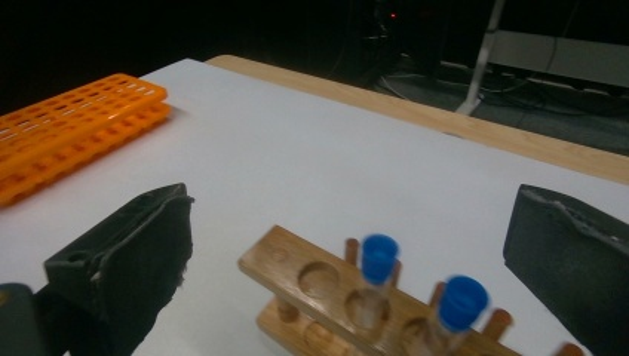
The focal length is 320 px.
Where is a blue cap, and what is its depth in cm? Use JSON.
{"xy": [379, 244], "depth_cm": 14.1}
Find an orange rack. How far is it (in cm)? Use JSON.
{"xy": [60, 132], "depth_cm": 37.6}
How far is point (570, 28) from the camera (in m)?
1.49
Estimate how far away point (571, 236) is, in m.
0.07
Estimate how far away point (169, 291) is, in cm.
7.6
